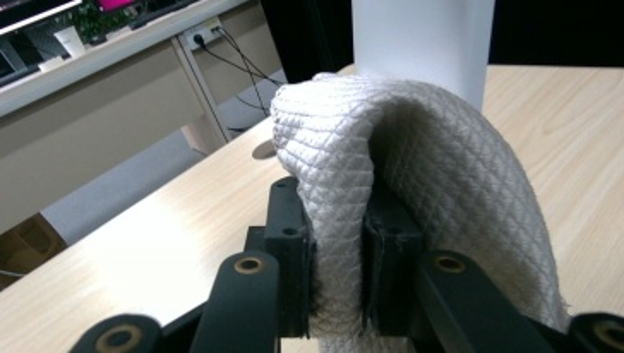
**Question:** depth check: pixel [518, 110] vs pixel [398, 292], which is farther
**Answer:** pixel [518, 110]

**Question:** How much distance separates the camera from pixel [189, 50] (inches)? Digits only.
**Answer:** 61.4

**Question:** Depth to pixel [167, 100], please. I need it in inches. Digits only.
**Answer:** 61.9

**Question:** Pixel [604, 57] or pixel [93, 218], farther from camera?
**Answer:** pixel [93, 218]

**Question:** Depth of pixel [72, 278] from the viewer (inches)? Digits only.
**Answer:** 14.5

